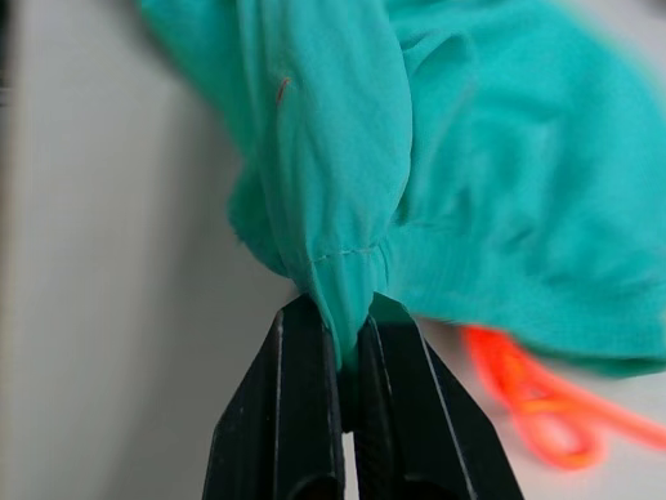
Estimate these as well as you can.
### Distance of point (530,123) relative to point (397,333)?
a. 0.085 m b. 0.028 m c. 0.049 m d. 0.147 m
d

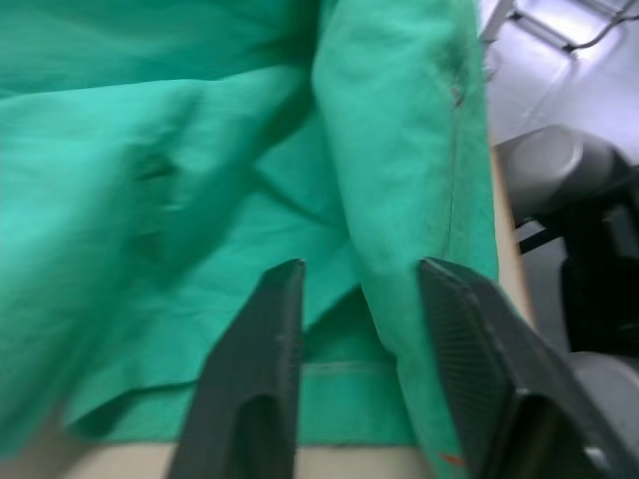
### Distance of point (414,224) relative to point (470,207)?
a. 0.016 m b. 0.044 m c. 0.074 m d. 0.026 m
b

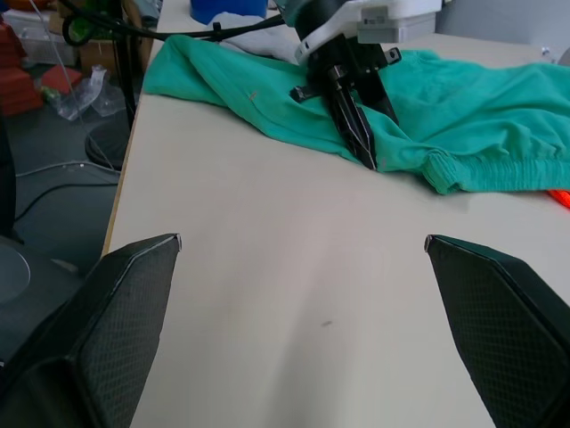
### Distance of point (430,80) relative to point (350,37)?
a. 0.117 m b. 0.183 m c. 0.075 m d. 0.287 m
a

